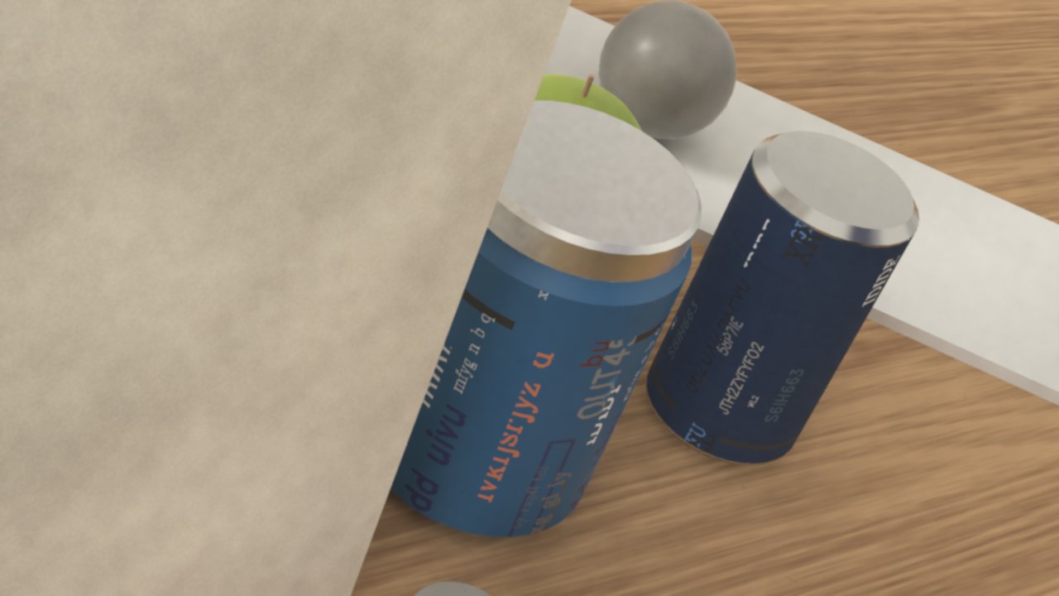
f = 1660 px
- How far into the scene is the jar at pixel (551, 324), counting from the camera? Give it in inches.
- 20.5 in.
- Compare the can at pixel (779, 295) with the ball at pixel (669, 68): which one is closer to the camera?
- The can.
- camera-to-spot at (926, 334) minus camera-to-spot at (730, 546)? Give it in inches.
- 5.5 in.
- If I'm looking through this camera, how far away is the spot at (541, 96)? Give it in inches.
- 27.2 in.
- How far does the spot at (816, 127) lie from the point of view of this shot? Give it in inches.
- 34.5 in.
- Which one's nearer, the spot at (277, 557) or the spot at (346, 245)?
- The spot at (346, 245).
